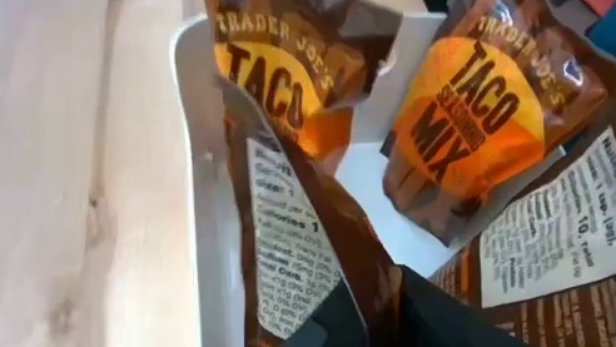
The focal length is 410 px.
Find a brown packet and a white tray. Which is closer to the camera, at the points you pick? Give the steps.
Brown packet: at (515, 80), depth ≈ 14.7 cm
White tray: at (359, 174), depth ≈ 22.9 cm
Compare the depths: 14.7 < 22.9
Closer to the camera: brown packet
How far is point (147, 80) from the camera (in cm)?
23.6
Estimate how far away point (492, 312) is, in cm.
14.3
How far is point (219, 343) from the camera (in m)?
0.173
